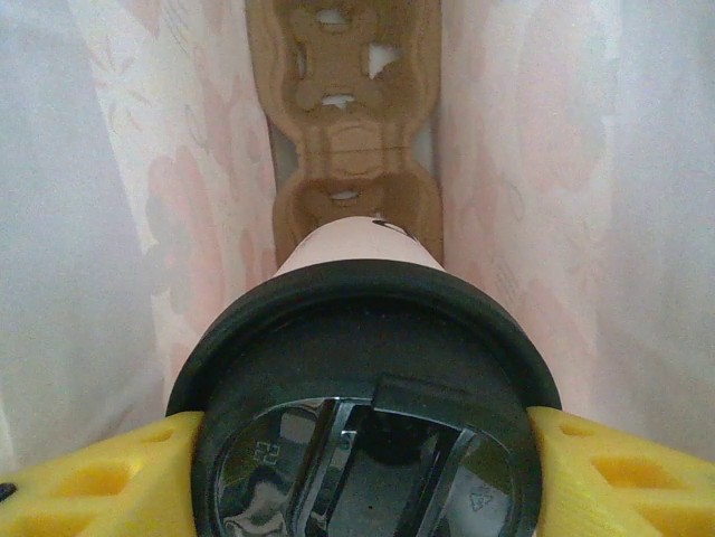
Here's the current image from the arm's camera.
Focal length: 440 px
> Looking at this photo, what's the depth of pixel 550,450 (inches)? Reply in plain English.
Depth: 3.0 inches.
> Roughly how far is pixel 327,350 from pixel 324,474 in the actual scene (inches)? Reply in plain English.
~0.8 inches
> How far does pixel 89,469 lie from the point of view of this shot (inches)? Reply in plain English.
I'd say 2.8 inches.
> From the camera, how far is pixel 225,406 (inches)? Reply in plain English.
About 2.8 inches from the camera.
